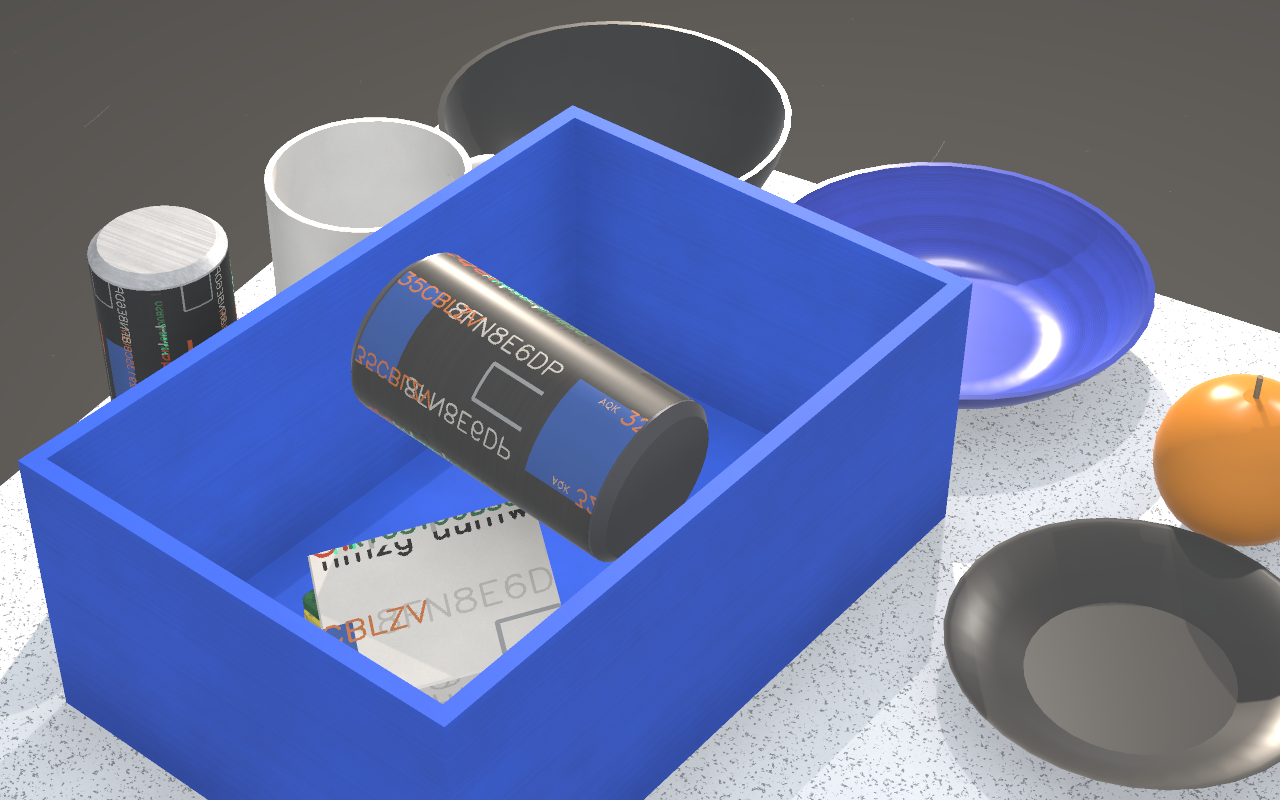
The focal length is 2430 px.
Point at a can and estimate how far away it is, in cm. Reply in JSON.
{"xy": [528, 404], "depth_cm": 84.7}
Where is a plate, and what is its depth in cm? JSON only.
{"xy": [1123, 652], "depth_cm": 93.8}
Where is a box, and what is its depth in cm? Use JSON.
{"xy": [438, 595], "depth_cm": 87.0}
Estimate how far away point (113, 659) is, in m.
0.873
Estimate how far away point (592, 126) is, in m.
1.014
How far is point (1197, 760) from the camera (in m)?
0.887
